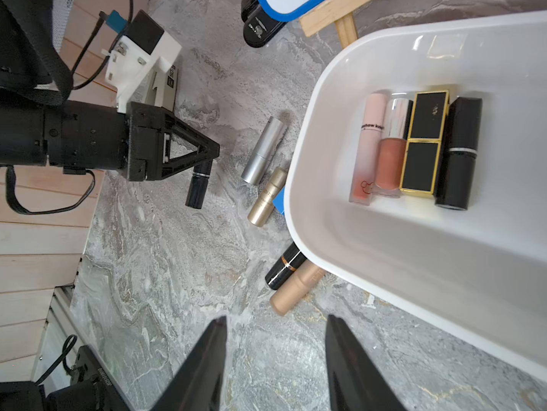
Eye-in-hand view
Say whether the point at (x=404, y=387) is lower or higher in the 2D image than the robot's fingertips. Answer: lower
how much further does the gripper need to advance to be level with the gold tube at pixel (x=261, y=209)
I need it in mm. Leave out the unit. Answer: 180
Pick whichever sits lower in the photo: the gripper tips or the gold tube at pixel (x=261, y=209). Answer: the gripper tips
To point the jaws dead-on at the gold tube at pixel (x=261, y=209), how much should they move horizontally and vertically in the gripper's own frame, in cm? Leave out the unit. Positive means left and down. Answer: [+2.6, +5.7]
